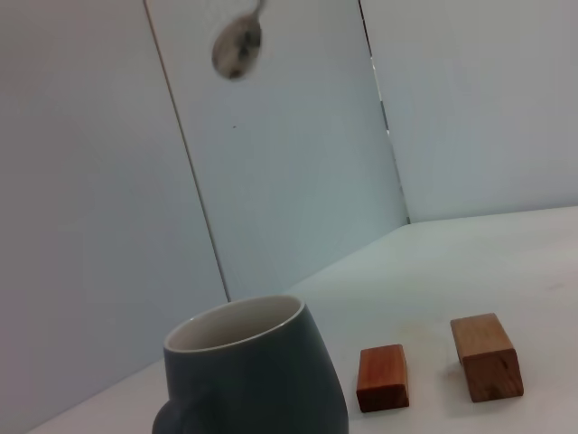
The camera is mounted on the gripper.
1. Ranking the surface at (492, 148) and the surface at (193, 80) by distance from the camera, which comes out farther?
The surface at (492, 148).
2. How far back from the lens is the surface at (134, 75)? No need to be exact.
Approximately 0.55 m.
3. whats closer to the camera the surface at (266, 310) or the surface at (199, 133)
The surface at (266, 310).
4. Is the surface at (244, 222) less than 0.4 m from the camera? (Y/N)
N.
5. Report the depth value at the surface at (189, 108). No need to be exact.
Approximately 0.60 m.
